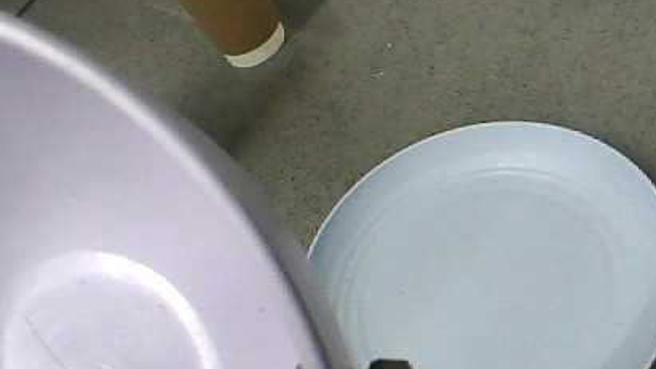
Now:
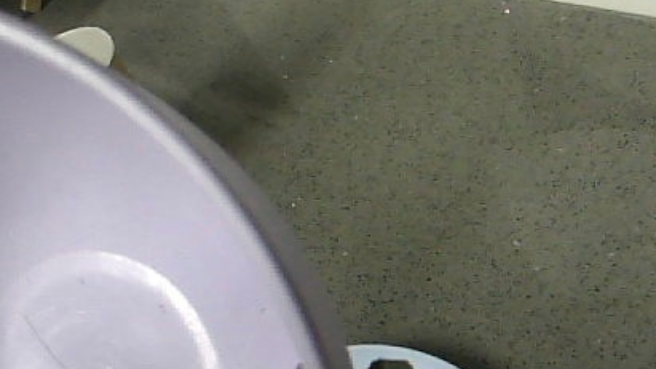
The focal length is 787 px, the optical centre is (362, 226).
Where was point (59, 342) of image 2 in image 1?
moved
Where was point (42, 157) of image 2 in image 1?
moved
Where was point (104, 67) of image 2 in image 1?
moved
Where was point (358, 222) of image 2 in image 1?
[452, 50]
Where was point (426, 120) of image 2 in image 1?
out of view
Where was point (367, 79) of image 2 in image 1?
out of view
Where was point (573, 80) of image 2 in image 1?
out of view
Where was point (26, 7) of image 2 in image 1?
out of view
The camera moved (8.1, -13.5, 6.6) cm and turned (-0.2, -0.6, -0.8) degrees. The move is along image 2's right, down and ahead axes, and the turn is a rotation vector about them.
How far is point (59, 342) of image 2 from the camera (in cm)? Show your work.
Same point in image 1: it moved, so can't triangulate
Depth ≈ 15.6 cm
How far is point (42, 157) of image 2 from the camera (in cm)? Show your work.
Same point in image 1: it moved, so can't triangulate
Depth ≈ 13.6 cm
